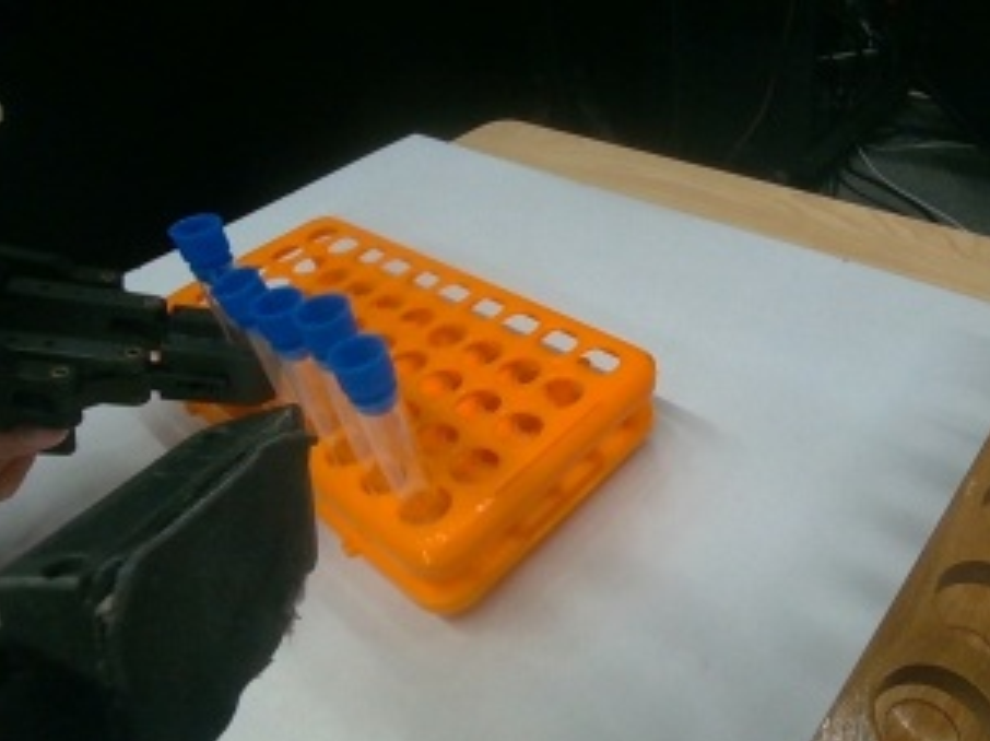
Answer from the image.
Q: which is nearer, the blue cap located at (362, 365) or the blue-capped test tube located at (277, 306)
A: The blue cap is closer to the camera.
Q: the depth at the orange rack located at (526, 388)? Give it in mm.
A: 276 mm, roughly.
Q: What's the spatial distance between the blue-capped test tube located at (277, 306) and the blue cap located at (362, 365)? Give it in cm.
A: 5 cm or so.
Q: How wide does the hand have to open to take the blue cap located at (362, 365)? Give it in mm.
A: I'd say 14 mm.
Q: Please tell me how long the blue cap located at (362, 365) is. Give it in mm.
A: around 21 mm
